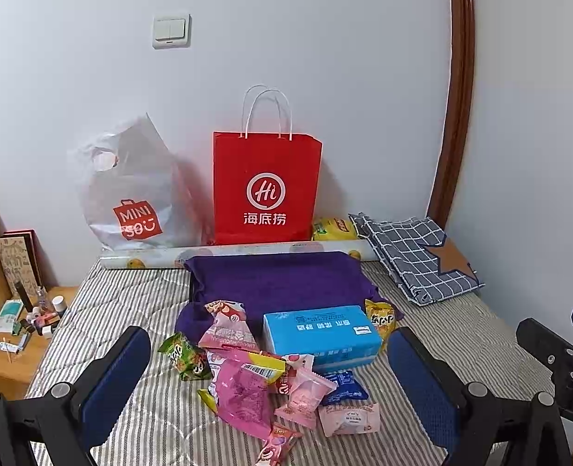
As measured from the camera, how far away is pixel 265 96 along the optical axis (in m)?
0.619

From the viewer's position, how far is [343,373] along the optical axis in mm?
354

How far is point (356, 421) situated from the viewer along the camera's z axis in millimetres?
274

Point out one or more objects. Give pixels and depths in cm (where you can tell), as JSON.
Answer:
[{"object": "wooden nightstand", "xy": [10, 357]}, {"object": "large pink packet", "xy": [240, 394], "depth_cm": 27.3}, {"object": "pale pink pouch", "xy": [350, 418], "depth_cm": 28.0}, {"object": "yellow package", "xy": [333, 229], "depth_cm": 73.7}, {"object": "purple cloth", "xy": [275, 280], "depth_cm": 56.7}, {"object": "small dark blue packet", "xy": [342, 387], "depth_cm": 32.7}]

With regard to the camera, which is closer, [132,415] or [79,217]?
[132,415]

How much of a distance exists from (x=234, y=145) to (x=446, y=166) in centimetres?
64.0

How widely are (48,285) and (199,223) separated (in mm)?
613

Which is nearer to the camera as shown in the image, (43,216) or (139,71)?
(139,71)

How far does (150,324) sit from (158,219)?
0.226m

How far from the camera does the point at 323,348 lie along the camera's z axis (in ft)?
1.130

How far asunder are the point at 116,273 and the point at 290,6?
0.735 metres

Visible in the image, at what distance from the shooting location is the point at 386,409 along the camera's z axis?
31.1 centimetres

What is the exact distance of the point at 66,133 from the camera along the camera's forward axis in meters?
0.527

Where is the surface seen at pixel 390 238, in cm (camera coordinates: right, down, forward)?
(26.8, 1.3, 70.3)

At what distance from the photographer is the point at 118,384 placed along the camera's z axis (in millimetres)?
69

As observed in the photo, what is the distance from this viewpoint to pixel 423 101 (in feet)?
2.302

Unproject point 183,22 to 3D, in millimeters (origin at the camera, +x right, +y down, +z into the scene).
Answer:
(-223, -483, 487)

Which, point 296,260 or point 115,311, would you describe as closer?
point 115,311
